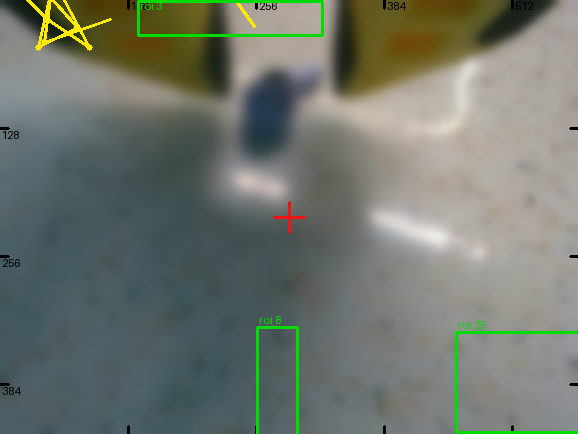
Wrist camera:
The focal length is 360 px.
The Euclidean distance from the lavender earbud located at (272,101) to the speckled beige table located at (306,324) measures 0.053 m.
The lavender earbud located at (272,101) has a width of 0.012 m.
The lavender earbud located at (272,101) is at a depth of 0.088 m.
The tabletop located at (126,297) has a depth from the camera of 0.071 m.
